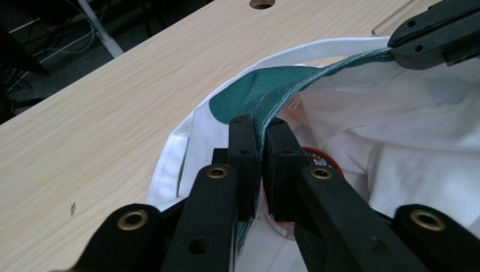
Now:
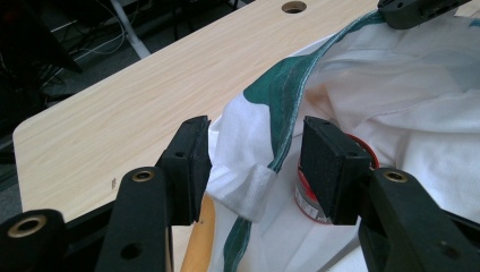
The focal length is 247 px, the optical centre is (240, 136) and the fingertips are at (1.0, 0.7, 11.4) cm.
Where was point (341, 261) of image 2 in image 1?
out of view
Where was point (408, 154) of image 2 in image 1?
[380, 165]
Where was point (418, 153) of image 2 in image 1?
[390, 165]
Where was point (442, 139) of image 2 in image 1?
[414, 152]
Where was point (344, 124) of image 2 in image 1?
[319, 133]
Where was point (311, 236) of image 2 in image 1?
[283, 254]
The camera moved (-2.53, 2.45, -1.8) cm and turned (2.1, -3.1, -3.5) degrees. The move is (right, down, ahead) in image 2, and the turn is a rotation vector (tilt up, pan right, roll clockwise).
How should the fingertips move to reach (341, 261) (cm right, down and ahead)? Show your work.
Match in image 1: out of view, so can't triangulate
Depth by eye ≈ 21.8 cm
Right of the camera = (x - centre x) · depth / focal length = (341 - 240) · 21.8 / 247 = 8.9 cm
Down from the camera = (y - centre y) · depth / focal length = (261 - 136) · 21.8 / 247 = 11.0 cm
From the fingertips = (right, down, depth) - fingertips = (8.9, 11.0, 21.8) - (1.0, 0.7, 11.4) = (7.9, 10.3, 10.4) cm
Between the fingers? no
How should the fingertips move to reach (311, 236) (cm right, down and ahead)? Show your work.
Match in image 1: (283, 254)
Lens distortion: small
Without the rotation = (283, 254) rotated by (-2.1, 3.1, 3.5) degrees = (290, 270)
Shift in y = 270 - 236 = 34 px
Pixels from centre = 270 - 136 = 134 px
Depth = (focal length · move down - pixels from centre · move ahead) / shift = (247 · 2.45 - 134 · (-1.8)) / 34 = (605.15 - (-241.2)) / 34 = 846.35 / 34 = 24.9 cm
Right of the camera ≈ 7.3 cm
Down from the camera ≈ 10.2 cm
From the fingertips = (right, down, depth) - fingertips = (7.3, 10.2, 24.9) - (1.0, 0.7, 11.4) = (6.3, 9.5, 13.5) cm
Between the fingers? no
